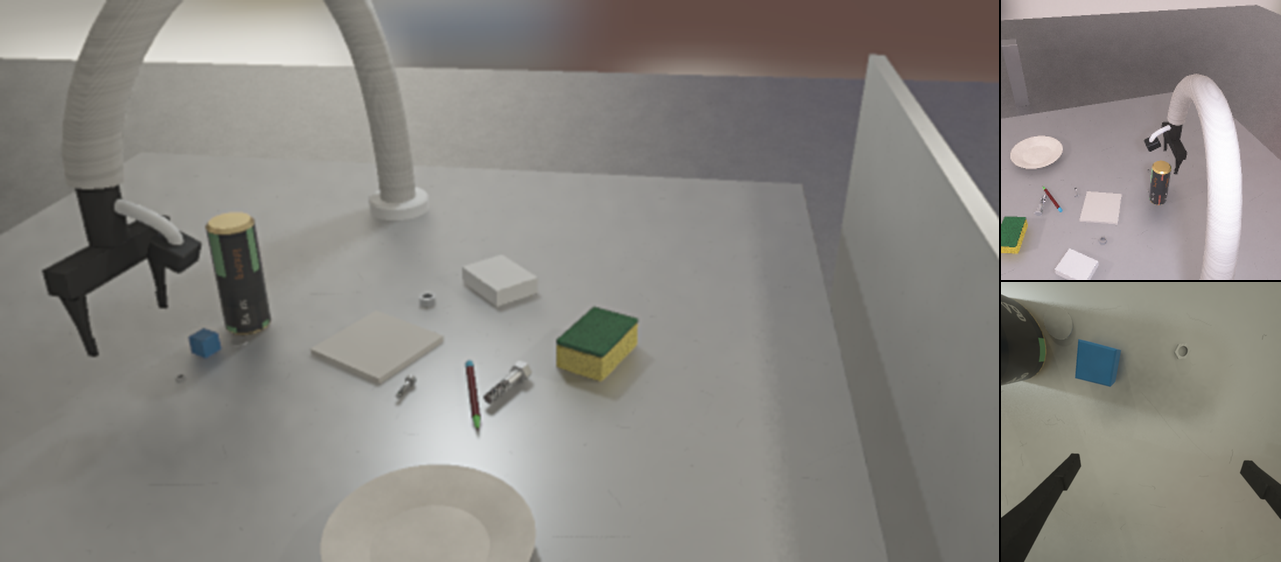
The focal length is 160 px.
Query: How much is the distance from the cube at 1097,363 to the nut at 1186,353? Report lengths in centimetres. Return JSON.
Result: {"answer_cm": 6.2}
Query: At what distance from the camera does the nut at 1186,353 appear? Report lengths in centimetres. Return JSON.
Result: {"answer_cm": 11.3}
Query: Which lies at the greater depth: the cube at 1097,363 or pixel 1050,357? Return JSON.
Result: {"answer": "pixel 1050,357"}
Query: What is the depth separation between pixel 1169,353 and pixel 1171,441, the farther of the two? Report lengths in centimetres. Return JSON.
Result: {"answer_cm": 2.8}
